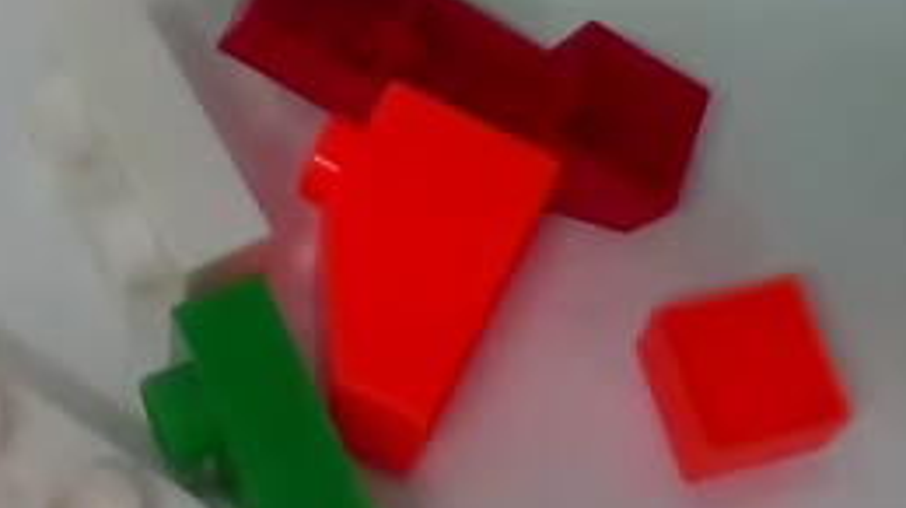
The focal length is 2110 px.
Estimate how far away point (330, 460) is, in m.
0.194
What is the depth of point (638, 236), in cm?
22.3
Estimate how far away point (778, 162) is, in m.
0.230
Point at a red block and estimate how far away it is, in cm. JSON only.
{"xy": [743, 380], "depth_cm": 20.5}
